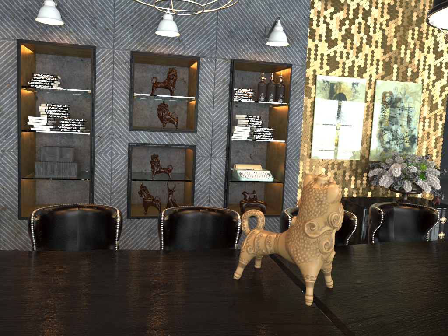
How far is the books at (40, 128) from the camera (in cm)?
412.8
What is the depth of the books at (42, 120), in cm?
411.1
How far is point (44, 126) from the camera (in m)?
4.120
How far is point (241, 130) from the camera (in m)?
4.629
